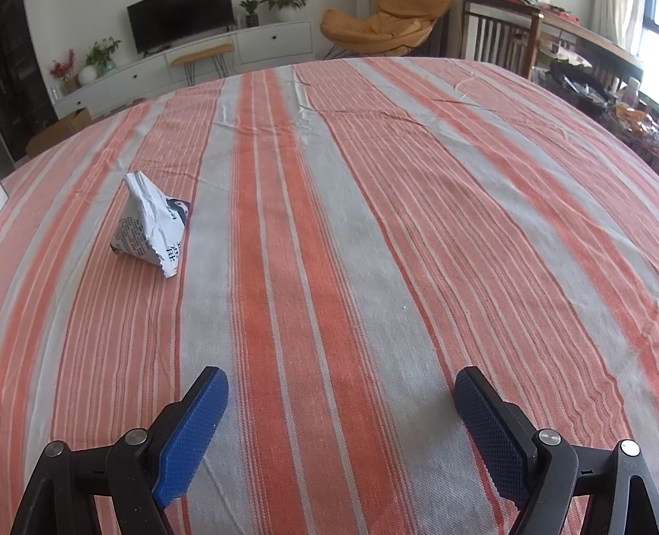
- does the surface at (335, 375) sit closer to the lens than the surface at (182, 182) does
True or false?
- true
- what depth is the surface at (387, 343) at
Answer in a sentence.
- I'd say 0.128 metres.
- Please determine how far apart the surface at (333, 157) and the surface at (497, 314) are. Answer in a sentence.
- That's roughly 0.157 metres.
